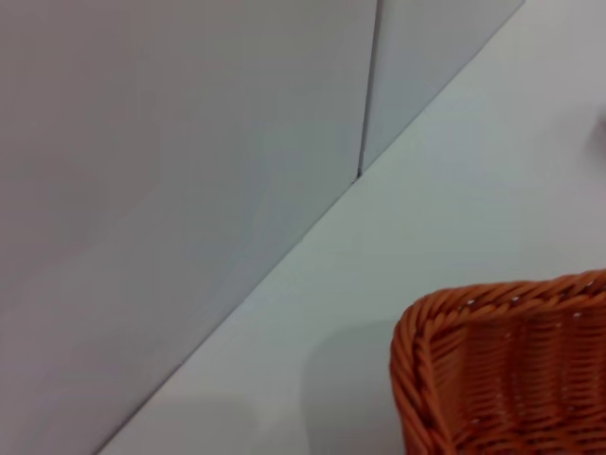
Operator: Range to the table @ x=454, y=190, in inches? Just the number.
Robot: 15.0
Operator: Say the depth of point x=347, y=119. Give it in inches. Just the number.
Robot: 12.4
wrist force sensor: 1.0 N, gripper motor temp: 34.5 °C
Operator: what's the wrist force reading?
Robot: The wrist force sensor reads 1.0 N.
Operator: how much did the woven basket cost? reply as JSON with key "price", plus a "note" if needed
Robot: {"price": null, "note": "can't tell the price from a photo"}
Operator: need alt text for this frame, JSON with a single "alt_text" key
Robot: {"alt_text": "Corner of an orange-brown woven basket on a white surface beside a pale panelled wall"}
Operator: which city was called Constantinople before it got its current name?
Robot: Istanbul
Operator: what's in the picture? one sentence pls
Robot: An orange-brown woven basket is partly in view at the lower right on a plain white surface, with a pale panelled wall running diagonally on the left.
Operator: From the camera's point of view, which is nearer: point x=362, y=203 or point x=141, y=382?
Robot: point x=141, y=382
